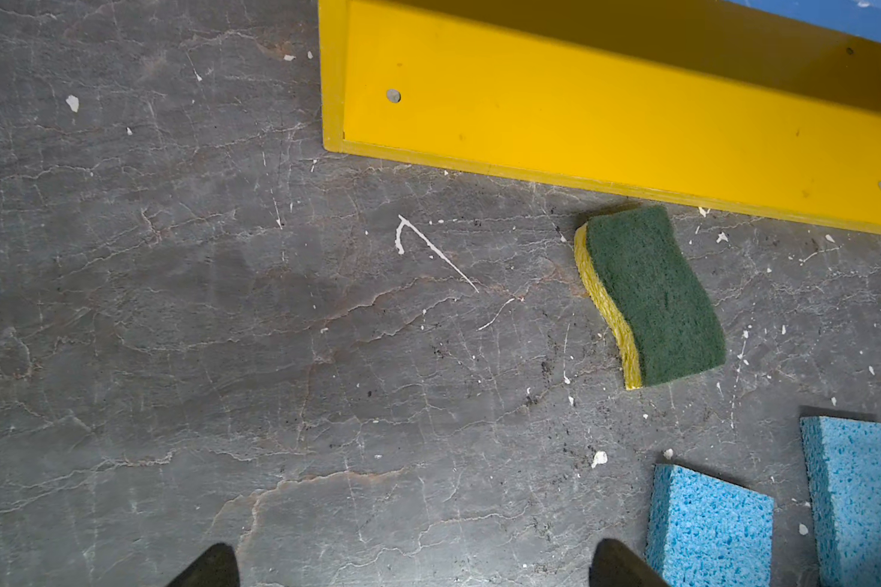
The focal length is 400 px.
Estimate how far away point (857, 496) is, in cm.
27.7
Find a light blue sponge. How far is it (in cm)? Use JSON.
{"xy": [711, 520], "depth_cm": 25.0}
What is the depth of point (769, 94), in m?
0.336
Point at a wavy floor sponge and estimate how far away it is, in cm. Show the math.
Location: (642, 286)
Endpoints: (615, 213), (681, 377)
Span in pixels = √((681 − 615)² + (377 − 213)²) = 177 px
Real span ≈ 11.0 cm
Distance = focal length × real span / span in pixels = 400 × 11.0 / 177 = 24.9 cm
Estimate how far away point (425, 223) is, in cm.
26.8
